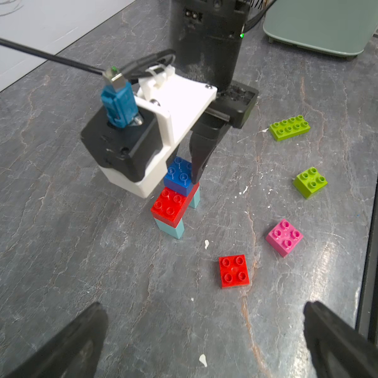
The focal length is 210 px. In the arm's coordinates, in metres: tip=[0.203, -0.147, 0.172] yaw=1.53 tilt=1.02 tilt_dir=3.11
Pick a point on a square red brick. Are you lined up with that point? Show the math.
Square red brick: at (233, 271)
Going straight down, the gripper lands at: (205, 322)
Error right in the image ≈ 0.032 m
Error up in the image ≈ 0.047 m
Image right, in the arm's axes = (cos(yaw), sin(yaw)) = (cos(1.53), sin(1.53)) = (0.041, 0.999)
Image up, in the arm's axes = (-sin(yaw), cos(yaw)) = (-0.999, 0.041)
Move = error right × image right + error up × image up = 0.032 × (0.041, 0.999) + 0.047 × (-0.999, 0.041) = (-0.046, 0.034) m
Goal = tip + move = (0.203, -0.147) + (-0.046, 0.034) = (0.157, -0.113) m
Length of the move = √((-0.046)² + 0.034²) = 0.057 m
Lined up (within 0.02 m)? 0.057 ≥ 0.02, so no
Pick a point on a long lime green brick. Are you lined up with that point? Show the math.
Long lime green brick: at (290, 127)
Going straight down, the gripper lands at: (205, 322)
Error right in the image ≈ 0.148 m
Error up in the image ≈ 0.273 m
Image right, in the arm's axes = (cos(yaw), sin(yaw)) = (cos(1.53), sin(1.53)) = (0.041, 0.999)
Image up, in the arm's axes = (-sin(yaw), cos(yaw)) = (-0.999, 0.041)
Move = error right × image right + error up × image up = 0.148 × (0.041, 0.999) + 0.273 × (-0.999, 0.041) = (-0.267, 0.159) m
Goal = tip + move = (0.203, -0.147) + (-0.267, 0.159) = (-0.064, 0.012) m
Length of the move = √((-0.267)² + 0.159²) = 0.311 m
Lined up (within 0.02 m)? 0.311 ≥ 0.02, so no
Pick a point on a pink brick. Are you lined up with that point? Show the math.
Pink brick: at (284, 236)
Going straight down, the gripper lands at: (205, 322)
Error right in the image ≈ 0.099 m
Error up in the image ≈ 0.086 m
Image right, in the arm's axes = (cos(yaw), sin(yaw)) = (cos(1.53), sin(1.53)) = (0.041, 0.999)
Image up, in the arm's axes = (-sin(yaw), cos(yaw)) = (-0.999, 0.041)
Move = error right × image right + error up × image up = 0.099 × (0.041, 0.999) + 0.086 × (-0.999, 0.041) = (-0.082, 0.102) m
Goal = tip + move = (0.203, -0.147) + (-0.082, 0.102) = (0.121, -0.045) m
Length of the move = √((-0.082)² + 0.102²) = 0.131 m
Lined up (within 0.02 m)? 0.131 ≥ 0.02, so no
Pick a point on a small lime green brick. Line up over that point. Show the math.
Small lime green brick: at (310, 182)
Going straight down, the gripper lands at: (205, 322)
Error right in the image ≈ 0.150 m
Error up in the image ≈ 0.160 m
Image right, in the arm's axes = (cos(yaw), sin(yaw)) = (cos(1.53), sin(1.53)) = (0.041, 0.999)
Image up, in the arm's axes = (-sin(yaw), cos(yaw)) = (-0.999, 0.041)
Move = error right × image right + error up × image up = 0.150 × (0.041, 0.999) + 0.160 × (-0.999, 0.041) = (-0.154, 0.156) m
Goal = tip + move = (0.203, -0.147) + (-0.154, 0.156) = (0.049, 0.009) m
Length of the move = √((-0.154)² + 0.156²) = 0.219 m
Lined up before moving (within 0.02 m)? 0.219 ≥ 0.02, so no
